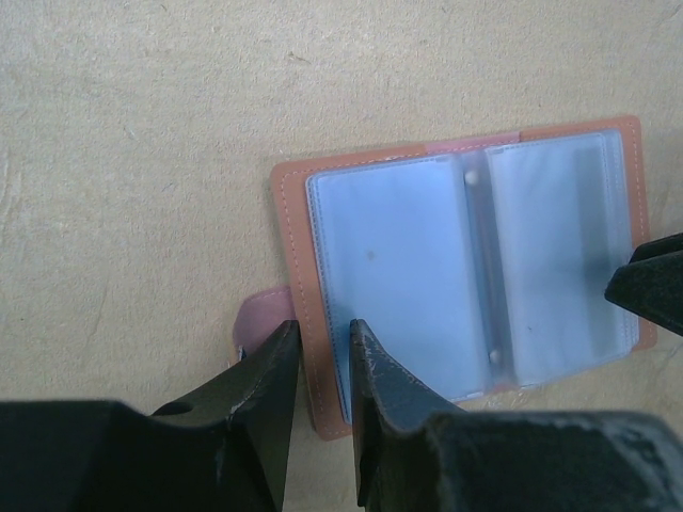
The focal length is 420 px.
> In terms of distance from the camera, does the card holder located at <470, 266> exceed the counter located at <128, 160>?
yes
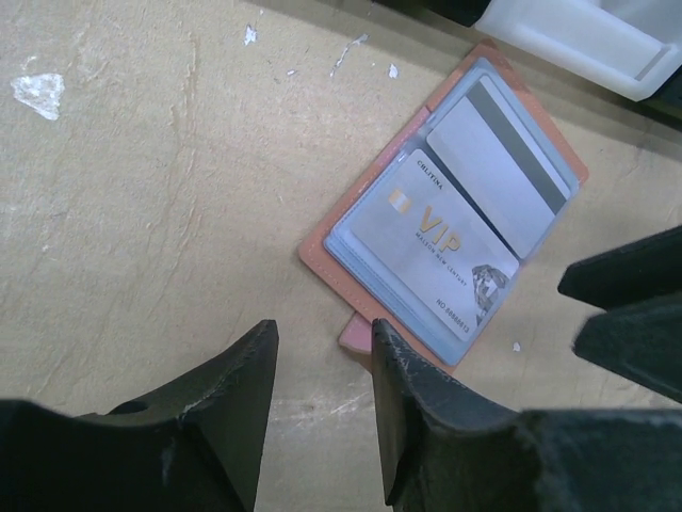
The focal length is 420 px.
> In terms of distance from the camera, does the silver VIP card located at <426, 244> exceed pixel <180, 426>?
yes
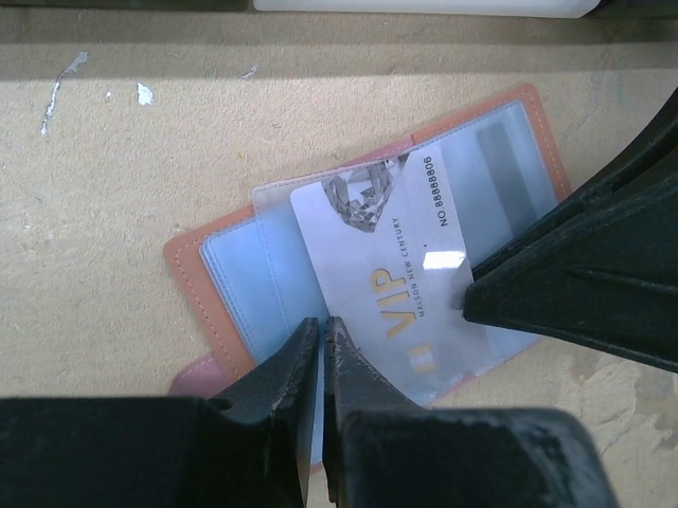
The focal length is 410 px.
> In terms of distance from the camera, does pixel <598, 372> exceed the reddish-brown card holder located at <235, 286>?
yes
